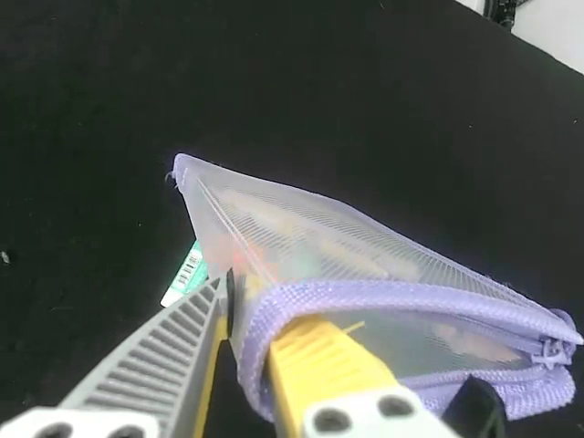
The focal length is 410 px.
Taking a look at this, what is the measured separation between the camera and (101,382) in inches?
3.20

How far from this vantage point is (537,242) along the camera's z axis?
0.39 m

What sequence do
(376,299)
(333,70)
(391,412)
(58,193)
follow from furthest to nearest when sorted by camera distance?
(333,70), (58,193), (376,299), (391,412)

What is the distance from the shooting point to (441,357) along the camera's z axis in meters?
0.14

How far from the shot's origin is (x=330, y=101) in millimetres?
342

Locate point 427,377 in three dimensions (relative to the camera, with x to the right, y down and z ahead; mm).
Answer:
(47, 53, 136)

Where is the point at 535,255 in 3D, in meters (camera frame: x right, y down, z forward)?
(0.233, 0.039, 0.384)

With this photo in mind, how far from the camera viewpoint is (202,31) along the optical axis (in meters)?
0.32

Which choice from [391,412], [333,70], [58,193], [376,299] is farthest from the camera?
[333,70]

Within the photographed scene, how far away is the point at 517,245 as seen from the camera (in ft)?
1.25

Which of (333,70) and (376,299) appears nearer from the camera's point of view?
(376,299)

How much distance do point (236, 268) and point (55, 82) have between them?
22.8cm

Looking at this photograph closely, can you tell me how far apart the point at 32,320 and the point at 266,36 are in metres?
0.27

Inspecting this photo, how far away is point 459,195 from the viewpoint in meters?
0.37

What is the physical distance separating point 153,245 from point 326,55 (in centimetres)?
20.5

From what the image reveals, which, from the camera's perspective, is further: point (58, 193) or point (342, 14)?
point (342, 14)

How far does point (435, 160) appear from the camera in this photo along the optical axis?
364 millimetres

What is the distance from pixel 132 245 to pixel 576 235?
15.78 inches

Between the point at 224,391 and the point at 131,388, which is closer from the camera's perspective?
the point at 131,388

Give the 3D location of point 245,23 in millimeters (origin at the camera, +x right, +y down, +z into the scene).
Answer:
(-28, -150, 328)

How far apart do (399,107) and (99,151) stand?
24.3 cm

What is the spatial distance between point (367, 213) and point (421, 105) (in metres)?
0.11

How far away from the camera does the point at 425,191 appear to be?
35.9 cm
